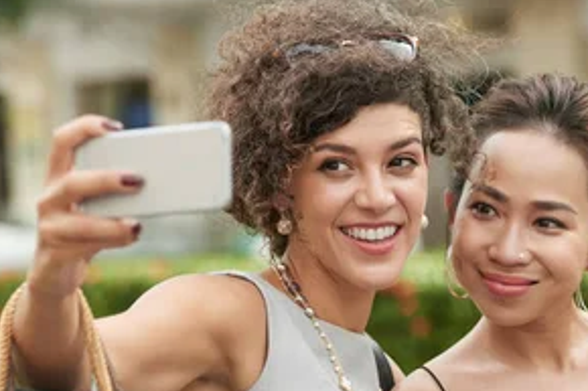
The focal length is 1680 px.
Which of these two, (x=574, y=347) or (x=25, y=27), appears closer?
(x=574, y=347)

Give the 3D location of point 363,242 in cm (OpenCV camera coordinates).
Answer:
(9, 6, 219)

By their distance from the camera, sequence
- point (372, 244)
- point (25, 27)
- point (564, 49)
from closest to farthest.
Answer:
point (372, 244)
point (564, 49)
point (25, 27)

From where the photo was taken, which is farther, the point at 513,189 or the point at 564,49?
the point at 564,49

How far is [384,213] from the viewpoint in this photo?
217cm

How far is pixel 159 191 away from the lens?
1.65 m

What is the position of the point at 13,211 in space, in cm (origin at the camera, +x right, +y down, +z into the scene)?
(-473, 28, 2852)

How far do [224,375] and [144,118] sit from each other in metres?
25.6

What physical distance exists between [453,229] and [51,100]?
26638mm

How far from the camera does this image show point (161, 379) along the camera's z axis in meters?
2.00

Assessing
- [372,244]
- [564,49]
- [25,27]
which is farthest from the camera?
[25,27]

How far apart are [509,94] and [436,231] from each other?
9.19 meters

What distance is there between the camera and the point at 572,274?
2.41m

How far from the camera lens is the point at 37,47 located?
2865cm

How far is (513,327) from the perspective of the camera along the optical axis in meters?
2.50

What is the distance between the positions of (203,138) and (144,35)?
25407 millimetres

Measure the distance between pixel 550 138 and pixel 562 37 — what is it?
776 inches

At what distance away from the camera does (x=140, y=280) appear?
1092 centimetres

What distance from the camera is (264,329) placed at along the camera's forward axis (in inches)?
84.6

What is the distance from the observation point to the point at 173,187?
1.64m

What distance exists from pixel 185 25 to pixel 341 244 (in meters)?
24.5

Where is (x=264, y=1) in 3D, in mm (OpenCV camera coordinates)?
(-43, -283, 2454)

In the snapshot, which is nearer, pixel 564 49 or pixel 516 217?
pixel 516 217
